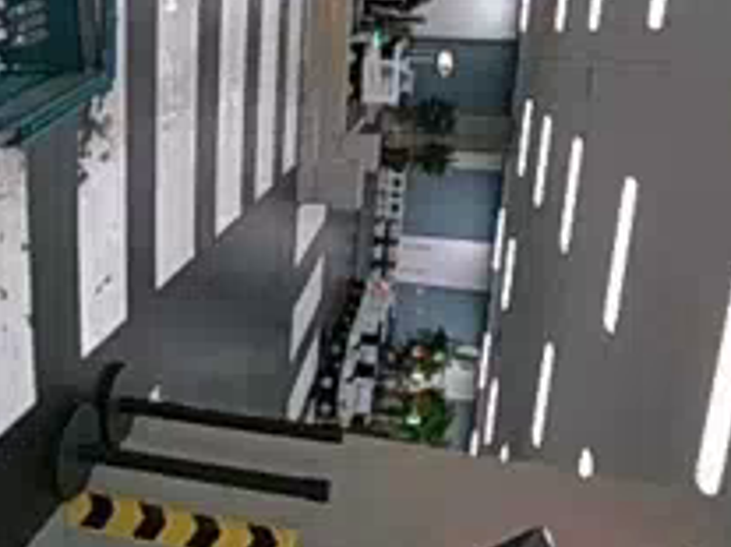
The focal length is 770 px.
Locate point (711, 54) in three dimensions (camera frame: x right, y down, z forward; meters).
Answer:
(2.025, -1.317, 4.862)

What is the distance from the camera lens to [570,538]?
277.0 centimetres

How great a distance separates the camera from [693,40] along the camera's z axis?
520.9 cm

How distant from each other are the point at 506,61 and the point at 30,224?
41.646 feet

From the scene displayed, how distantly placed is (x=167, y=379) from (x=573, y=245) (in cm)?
581.4

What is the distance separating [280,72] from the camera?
5.379 metres

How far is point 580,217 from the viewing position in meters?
8.193

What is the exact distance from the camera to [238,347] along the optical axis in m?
4.987

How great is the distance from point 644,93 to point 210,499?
16.262ft

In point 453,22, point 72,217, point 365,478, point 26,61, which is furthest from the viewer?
point 453,22

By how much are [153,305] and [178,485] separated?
33.36 inches

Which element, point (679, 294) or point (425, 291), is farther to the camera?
point (425, 291)

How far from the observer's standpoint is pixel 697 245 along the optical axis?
4.871 metres

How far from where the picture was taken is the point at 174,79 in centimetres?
317.6

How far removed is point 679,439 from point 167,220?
10.799ft

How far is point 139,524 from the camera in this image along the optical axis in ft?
8.371

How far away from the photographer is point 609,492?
10.117ft

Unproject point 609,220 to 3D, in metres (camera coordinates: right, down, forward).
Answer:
(2.043, -0.472, 7.001)

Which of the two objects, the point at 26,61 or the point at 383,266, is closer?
the point at 26,61

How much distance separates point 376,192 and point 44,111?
14.052 meters

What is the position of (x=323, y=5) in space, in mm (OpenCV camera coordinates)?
(-383, -2393, 6701)

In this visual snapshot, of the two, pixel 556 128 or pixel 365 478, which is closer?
pixel 365 478

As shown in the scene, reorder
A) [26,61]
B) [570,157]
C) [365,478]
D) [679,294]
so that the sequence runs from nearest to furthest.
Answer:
[26,61] → [365,478] → [679,294] → [570,157]
